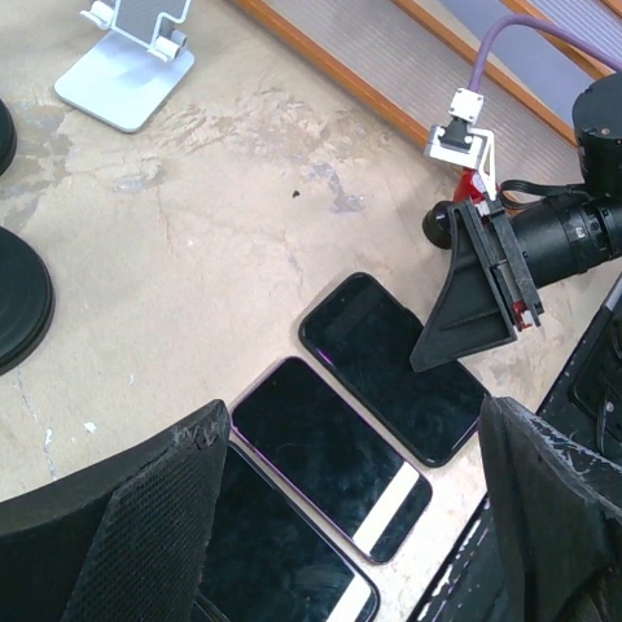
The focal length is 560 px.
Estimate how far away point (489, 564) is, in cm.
40.1
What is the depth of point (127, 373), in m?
0.355
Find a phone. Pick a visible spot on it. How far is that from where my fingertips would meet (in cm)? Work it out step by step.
Where the fingertips would meet: at (365, 411), depth ≈ 14.8 cm
Phone: at (357, 331), depth ≈ 43.5 cm
Ahead = object depth - fingertip depth = 43.5 - 14.8 = 28.7 cm
Right of the fingertips ≈ -2.1 cm
Down from the fingertips ≈ -1.4 cm
Total distance = √(ahead² + right² + down²) = √(28.7² + (-2.1)² + (-1.4)²) = 28.8 cm
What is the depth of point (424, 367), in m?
0.407
